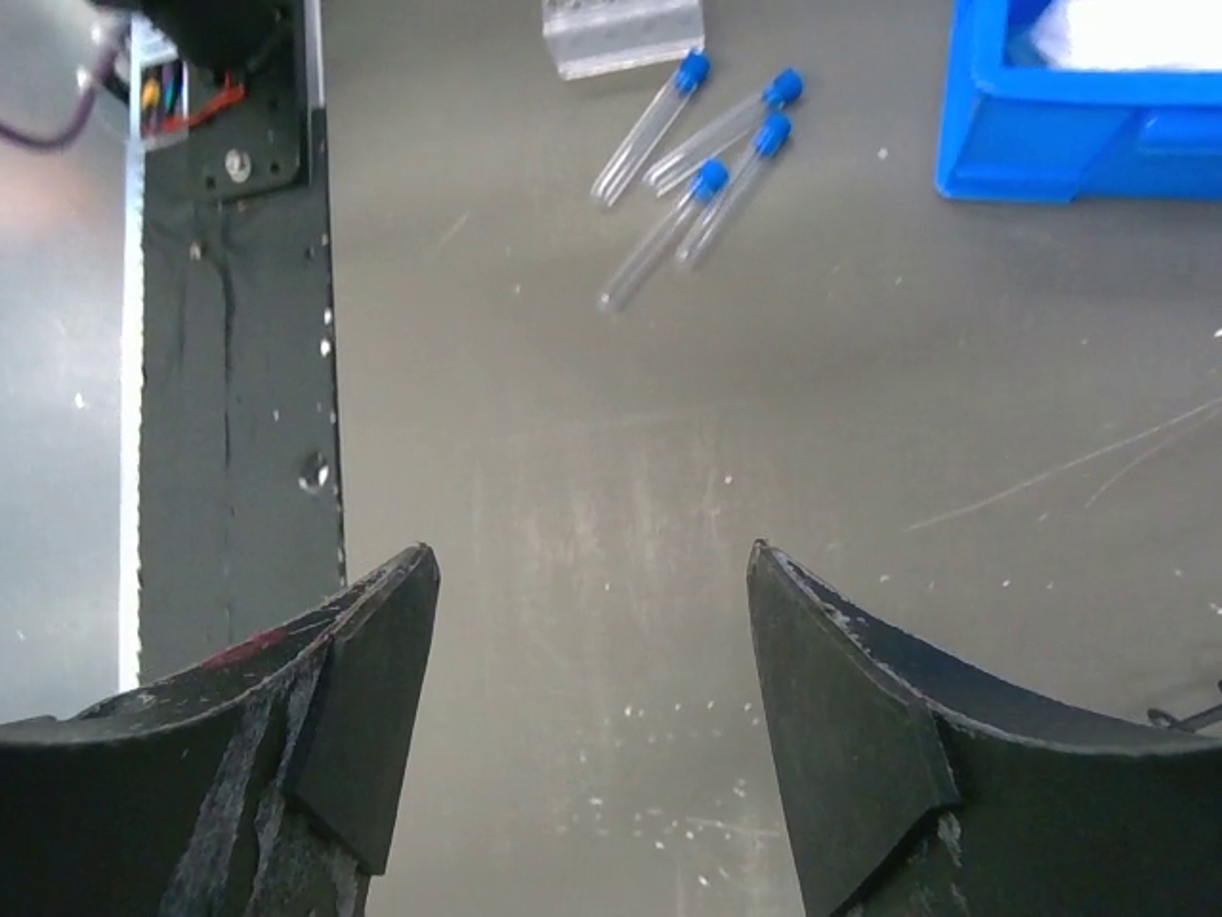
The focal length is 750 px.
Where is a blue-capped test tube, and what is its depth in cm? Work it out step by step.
Position in the image: (690, 77)
Edge pixels: (598, 203), (703, 55)
Apparent size = sqrt((703 - 598)**2 + (203 - 55)**2) = 181 px
Actual size ~ 8.7 cm
Depth = focal length * actual size / apparent size = 750 * 8.7 / 181 = 36.0 cm
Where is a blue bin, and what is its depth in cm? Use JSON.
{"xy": [1037, 134], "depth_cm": 28.0}
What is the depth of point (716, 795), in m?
0.317
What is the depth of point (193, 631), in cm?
37.5
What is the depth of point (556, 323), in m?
0.367
